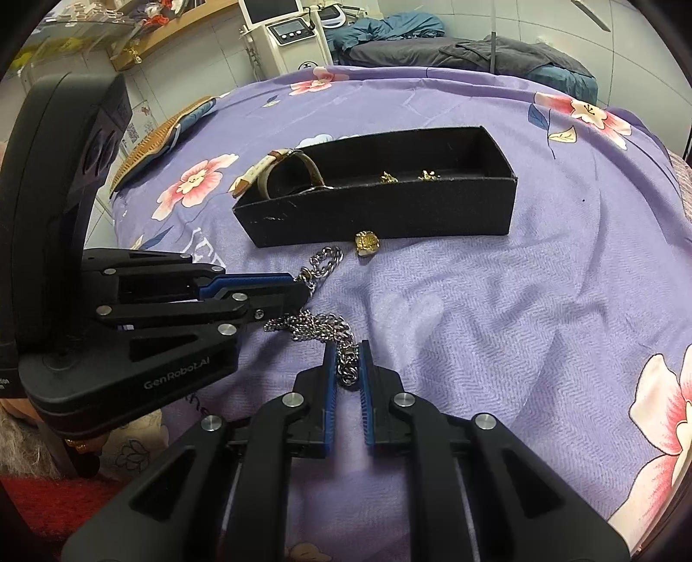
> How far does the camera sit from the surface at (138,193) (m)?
0.423 m.
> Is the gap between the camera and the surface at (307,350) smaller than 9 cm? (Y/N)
N.
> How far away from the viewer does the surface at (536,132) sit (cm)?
21.9 cm.
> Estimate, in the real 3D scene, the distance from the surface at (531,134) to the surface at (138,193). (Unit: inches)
27.4 in.
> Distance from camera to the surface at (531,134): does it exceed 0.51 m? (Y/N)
N.
